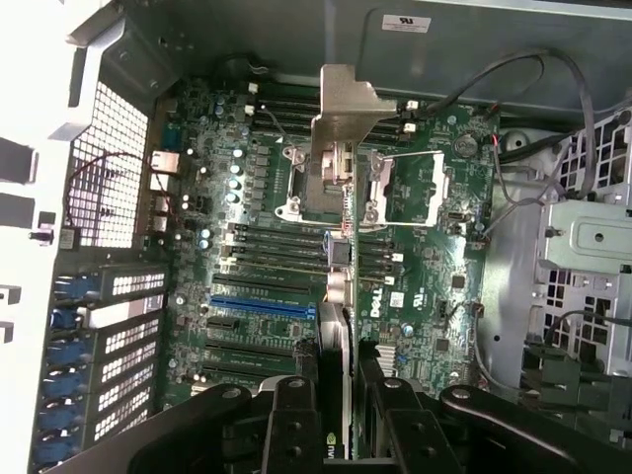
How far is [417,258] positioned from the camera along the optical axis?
1.162ft

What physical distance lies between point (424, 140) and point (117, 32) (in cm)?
25.5

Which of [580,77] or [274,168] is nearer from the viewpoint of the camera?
[580,77]

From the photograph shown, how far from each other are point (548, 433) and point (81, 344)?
26.3 cm

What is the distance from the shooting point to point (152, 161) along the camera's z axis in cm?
33.7

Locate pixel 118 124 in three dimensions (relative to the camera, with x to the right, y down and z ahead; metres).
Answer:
(-0.147, -0.087, 0.287)

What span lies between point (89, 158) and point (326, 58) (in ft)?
0.638

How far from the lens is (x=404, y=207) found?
356mm

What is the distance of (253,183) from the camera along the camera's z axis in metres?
0.361

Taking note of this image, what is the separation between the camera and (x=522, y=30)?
236 millimetres

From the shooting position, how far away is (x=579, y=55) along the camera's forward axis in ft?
0.846

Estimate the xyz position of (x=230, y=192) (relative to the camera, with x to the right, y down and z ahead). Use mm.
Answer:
(-79, -46, 363)

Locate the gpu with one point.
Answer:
[347,287]

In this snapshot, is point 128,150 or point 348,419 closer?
point 348,419

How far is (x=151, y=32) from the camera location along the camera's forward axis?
263 millimetres

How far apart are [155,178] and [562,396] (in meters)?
0.365

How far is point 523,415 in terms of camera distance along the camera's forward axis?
0.299 ft

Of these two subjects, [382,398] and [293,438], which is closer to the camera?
[293,438]
